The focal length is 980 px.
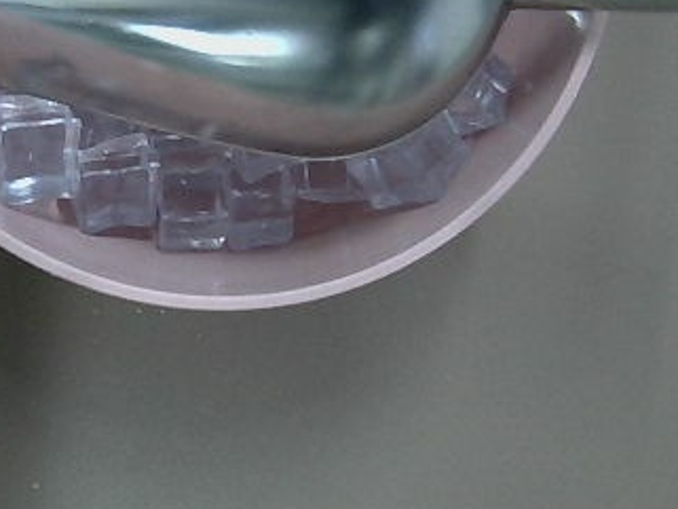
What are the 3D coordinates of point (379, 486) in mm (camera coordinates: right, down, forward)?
(14, 82, 346)

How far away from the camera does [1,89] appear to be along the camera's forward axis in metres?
0.260

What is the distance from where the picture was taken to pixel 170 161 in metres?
0.280

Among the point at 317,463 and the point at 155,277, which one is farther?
the point at 317,463

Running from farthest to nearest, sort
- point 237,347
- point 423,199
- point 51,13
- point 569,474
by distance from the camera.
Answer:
point 569,474 → point 237,347 → point 423,199 → point 51,13

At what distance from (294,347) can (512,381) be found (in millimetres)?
79

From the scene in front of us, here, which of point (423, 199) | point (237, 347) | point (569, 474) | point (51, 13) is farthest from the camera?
point (569, 474)

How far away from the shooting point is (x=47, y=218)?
0.267 meters

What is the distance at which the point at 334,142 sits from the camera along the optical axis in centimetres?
25.0

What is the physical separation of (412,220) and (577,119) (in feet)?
0.385

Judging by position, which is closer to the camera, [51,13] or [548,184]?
[51,13]

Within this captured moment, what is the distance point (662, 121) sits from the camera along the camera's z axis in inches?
14.46

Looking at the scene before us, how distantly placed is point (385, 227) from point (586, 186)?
11.3cm

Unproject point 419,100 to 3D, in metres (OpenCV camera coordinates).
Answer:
(0.019, -0.038, 0.244)

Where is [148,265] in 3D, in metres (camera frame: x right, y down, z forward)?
(-0.053, 0.003, 0.270)

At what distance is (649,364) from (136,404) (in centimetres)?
18.3

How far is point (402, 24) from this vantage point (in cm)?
23.2

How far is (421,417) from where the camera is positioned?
349 mm

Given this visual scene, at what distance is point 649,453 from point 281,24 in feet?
0.726

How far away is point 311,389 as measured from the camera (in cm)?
34.2

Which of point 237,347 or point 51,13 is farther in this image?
point 237,347

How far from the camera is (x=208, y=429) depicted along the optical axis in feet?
1.098

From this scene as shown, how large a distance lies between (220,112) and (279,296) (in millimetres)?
49
